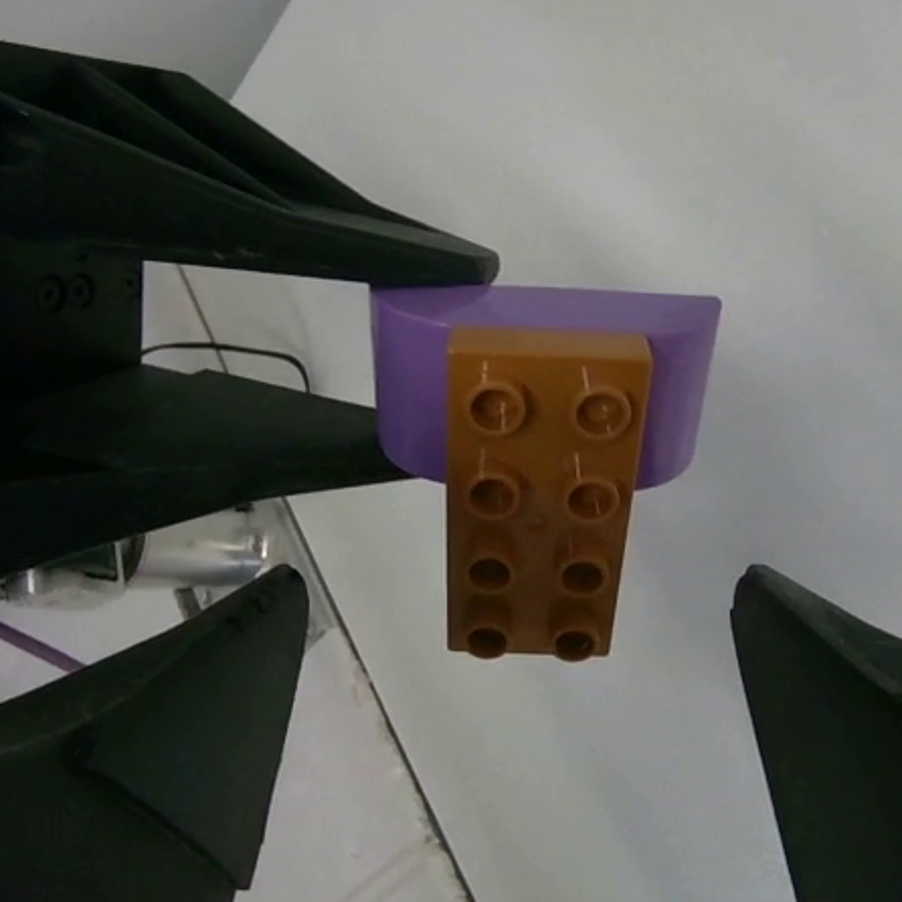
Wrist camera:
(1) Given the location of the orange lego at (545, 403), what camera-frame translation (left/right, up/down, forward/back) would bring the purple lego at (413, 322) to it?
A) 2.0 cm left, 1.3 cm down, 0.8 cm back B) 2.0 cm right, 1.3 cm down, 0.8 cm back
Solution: B
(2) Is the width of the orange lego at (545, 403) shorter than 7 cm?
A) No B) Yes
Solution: B
